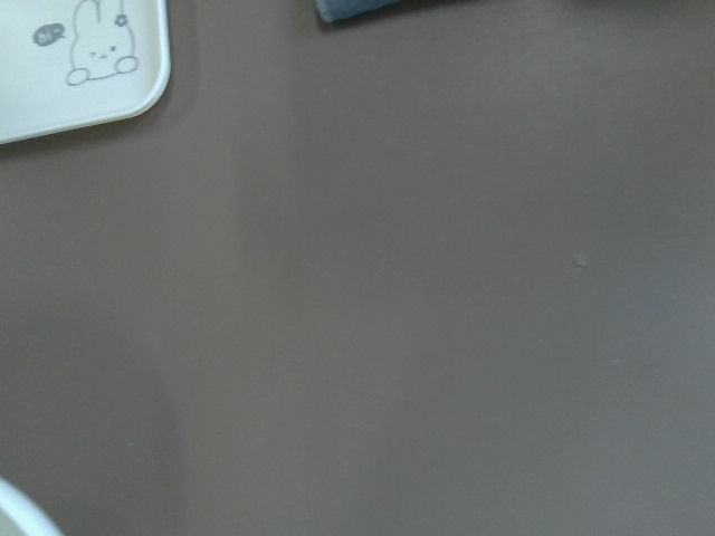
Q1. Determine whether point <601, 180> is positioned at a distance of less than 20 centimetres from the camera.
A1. No.

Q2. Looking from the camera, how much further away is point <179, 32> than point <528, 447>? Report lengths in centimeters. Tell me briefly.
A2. 6.5 centimetres.

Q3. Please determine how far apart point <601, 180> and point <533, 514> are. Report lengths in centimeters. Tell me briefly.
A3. About 18.4 centimetres.

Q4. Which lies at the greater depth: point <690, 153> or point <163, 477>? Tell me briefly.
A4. Point <163, 477> is the more distant one.

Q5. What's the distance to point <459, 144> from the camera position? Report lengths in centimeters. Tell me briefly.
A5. 29.7 centimetres.

